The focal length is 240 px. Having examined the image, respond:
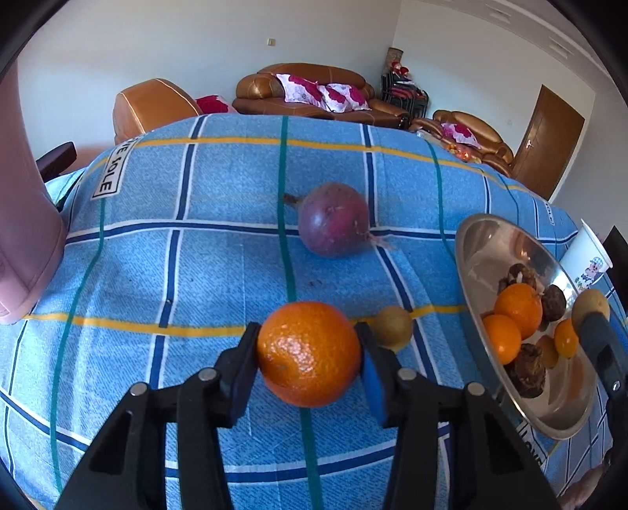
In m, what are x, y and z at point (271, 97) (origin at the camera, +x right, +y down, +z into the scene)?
(-0.327, -1.552, 1.771)

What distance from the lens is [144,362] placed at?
0.335 feet

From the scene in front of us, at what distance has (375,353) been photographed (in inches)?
3.50

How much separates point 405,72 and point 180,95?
365.6cm

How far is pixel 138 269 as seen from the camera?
139 mm

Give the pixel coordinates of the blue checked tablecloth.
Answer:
[220,251]

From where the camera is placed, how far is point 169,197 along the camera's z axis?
162 millimetres

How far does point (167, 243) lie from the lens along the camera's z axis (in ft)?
0.476

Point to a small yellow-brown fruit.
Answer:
[393, 328]

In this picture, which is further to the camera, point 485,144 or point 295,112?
point 485,144

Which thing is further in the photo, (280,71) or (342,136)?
(280,71)

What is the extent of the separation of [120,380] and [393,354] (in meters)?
0.139

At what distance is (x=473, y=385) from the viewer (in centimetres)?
6.2

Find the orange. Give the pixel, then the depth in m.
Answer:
(309, 353), 0.087 m

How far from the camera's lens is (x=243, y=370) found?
0.082 meters

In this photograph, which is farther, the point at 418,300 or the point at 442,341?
the point at 418,300

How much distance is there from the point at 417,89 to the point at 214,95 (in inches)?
121.52

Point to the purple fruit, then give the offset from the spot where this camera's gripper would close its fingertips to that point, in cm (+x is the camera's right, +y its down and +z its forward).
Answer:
(334, 224), offset (1.7, -6.1, 1.3)

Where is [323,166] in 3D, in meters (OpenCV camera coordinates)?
(0.014, -0.086, 0.191)

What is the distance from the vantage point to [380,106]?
255.5cm

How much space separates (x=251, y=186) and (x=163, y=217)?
7.4 centimetres
